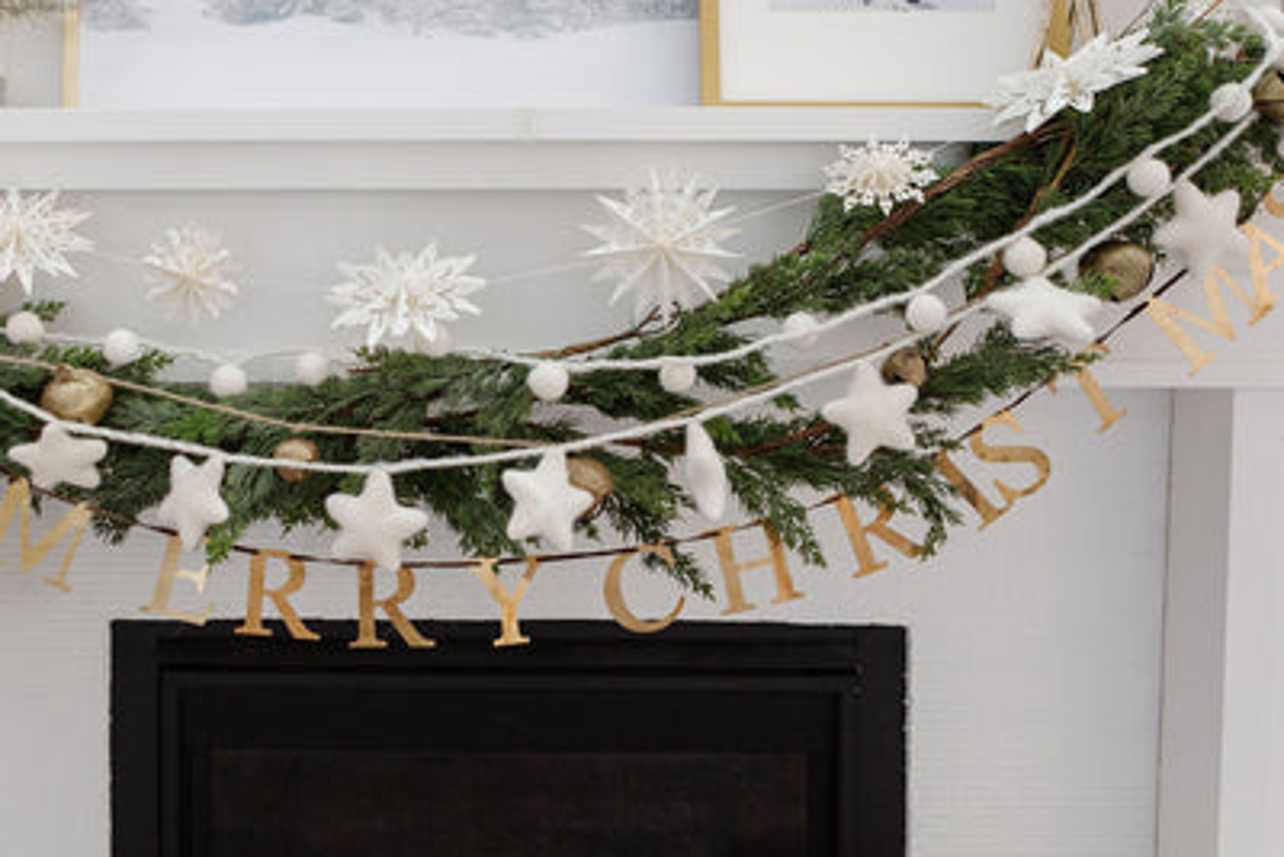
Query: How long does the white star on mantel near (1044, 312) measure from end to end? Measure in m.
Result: 0.10
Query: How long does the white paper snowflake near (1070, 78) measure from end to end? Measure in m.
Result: 0.16
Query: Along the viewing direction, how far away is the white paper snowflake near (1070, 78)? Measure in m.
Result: 1.36
